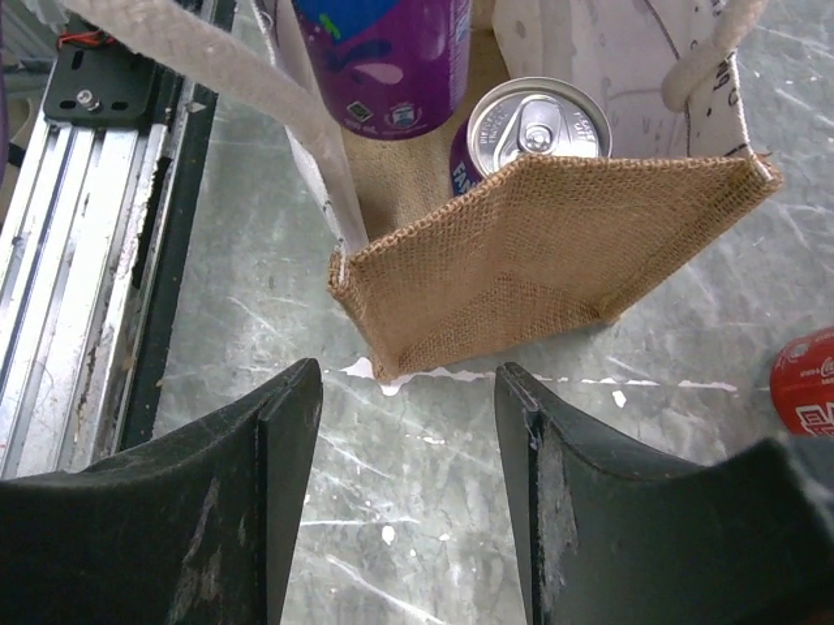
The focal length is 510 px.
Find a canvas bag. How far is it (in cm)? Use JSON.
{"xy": [557, 241], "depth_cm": 19.7}
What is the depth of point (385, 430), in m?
0.276
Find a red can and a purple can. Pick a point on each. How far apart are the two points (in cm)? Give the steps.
Red can: pixel (803, 367), depth ≈ 24.3 cm
Purple can: pixel (388, 59), depth ≈ 17.5 cm
Gap in the image plane ≈ 22.4 cm
Depth gap = 24.3 − 17.5 = 6.8 cm
Straight-line distance = √(gap in the image plane² + depth gap²) = √(22.4² + 6.8²) = 23.4 cm
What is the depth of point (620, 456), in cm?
7.8
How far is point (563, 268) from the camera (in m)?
0.228
